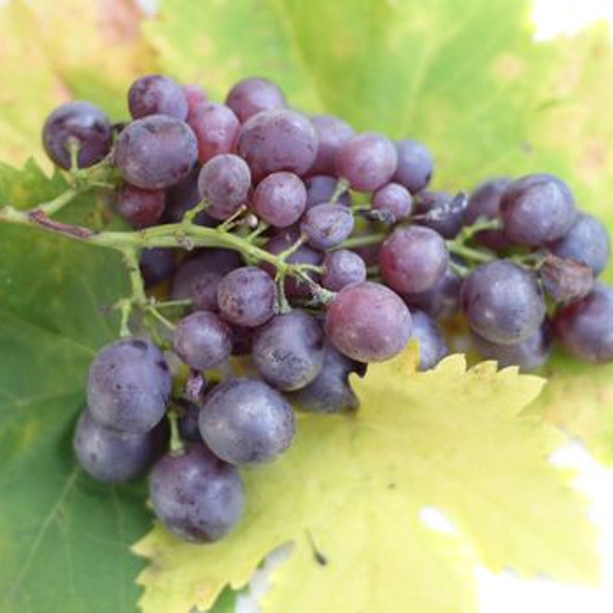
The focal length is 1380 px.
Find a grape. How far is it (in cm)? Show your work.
Pixel: (197, 494)
Opposite edges: (163, 456), (228, 531)
Size in pixels = √((228 − 163)² + (531 − 456)²) = 99 px
Physical size ≈ 1.7 cm
Depth = focal length × physical size ÷ size in pixels = 1380 × 1.7 ÷ 99 = 23.7 cm
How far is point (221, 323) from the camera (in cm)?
22.9
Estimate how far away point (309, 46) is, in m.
0.277
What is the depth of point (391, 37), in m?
0.275
